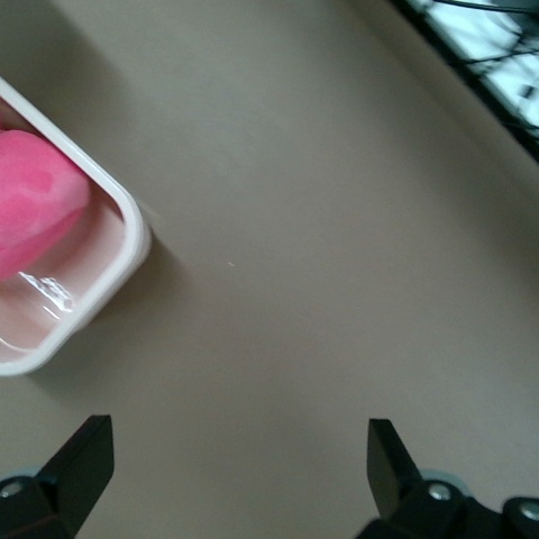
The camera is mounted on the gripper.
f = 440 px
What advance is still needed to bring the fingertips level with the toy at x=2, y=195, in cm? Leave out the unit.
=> 27.9
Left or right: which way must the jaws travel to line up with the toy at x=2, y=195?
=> left
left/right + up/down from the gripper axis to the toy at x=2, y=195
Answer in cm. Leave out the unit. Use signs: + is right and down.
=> [-25.4, -10.3]
